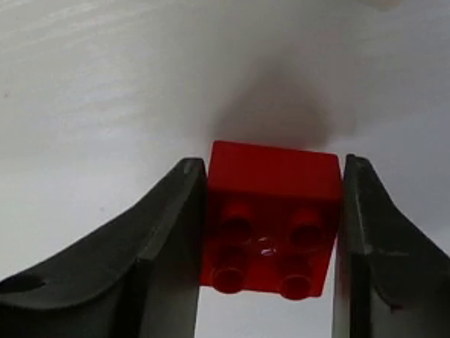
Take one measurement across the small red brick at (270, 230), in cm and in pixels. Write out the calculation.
Physical span ≈ 3.5 cm
Endpoints: (265, 292), (278, 148)
Span in pixels = √((278 - 265)² + (292 - 148)²) = 145 px
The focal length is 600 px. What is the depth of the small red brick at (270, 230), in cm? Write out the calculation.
Depth = focal length · physical span / span in pixels = 600 · 3.5 / 145 = 14.5 cm
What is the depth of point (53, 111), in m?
0.156
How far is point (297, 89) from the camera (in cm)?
15.4
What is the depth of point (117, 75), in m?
0.151
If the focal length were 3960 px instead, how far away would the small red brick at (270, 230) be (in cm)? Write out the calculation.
Depth = focal length · physical span / span in pixels = 3960 · 3.5 / 145 = 95.6 cm
